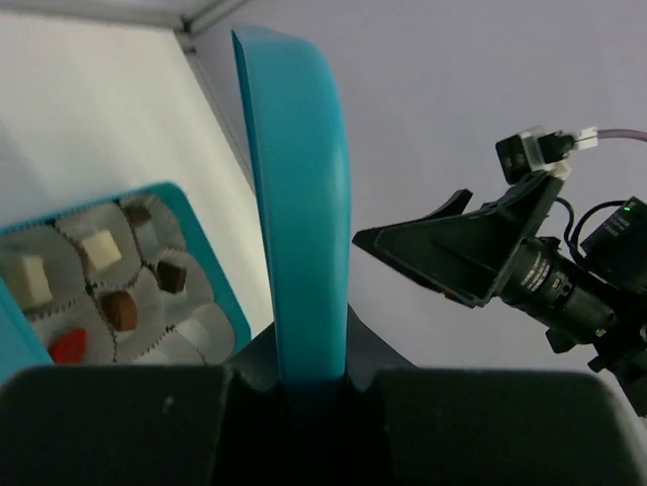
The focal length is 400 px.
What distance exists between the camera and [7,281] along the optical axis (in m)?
0.262

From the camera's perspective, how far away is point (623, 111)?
0.517 meters

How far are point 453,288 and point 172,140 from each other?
14.66 inches

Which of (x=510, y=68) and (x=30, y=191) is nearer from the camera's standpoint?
(x=30, y=191)

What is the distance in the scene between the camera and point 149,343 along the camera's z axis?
12.94 inches

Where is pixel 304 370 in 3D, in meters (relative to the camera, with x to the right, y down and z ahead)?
(-0.003, 0.022, 0.069)

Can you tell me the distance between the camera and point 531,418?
32mm

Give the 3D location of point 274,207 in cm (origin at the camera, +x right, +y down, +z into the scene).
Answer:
(-0.7, -0.6, 5.8)

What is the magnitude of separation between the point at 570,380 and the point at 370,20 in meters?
0.617

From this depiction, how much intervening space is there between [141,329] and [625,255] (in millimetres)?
382

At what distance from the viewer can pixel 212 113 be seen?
570 millimetres

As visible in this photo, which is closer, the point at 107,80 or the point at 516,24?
the point at 107,80

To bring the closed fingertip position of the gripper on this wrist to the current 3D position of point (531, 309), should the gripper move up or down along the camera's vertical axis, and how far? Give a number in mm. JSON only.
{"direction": "down", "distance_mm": 33}

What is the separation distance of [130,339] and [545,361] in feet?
2.311

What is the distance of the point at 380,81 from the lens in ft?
1.919

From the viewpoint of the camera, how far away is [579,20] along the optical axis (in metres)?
0.493

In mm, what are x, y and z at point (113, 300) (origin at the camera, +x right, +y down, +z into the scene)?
(-168, 44, 314)

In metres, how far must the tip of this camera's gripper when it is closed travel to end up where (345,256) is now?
0.088

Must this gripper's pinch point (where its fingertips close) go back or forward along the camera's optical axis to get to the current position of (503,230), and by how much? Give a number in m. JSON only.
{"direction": "forward", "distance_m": 0.120}

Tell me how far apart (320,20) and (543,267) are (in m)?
0.469

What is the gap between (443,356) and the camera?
76.8 centimetres

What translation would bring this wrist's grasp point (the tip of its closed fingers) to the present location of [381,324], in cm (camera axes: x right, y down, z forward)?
(11.4, 13.5, 62.0)

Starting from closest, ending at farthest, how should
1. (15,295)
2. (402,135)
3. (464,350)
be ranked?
(15,295)
(402,135)
(464,350)

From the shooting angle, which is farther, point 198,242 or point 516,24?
point 516,24

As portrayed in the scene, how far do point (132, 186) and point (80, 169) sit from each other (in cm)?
5.5

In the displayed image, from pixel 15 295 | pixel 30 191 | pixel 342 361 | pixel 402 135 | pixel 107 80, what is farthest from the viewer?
pixel 402 135

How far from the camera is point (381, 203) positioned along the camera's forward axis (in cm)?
66.4
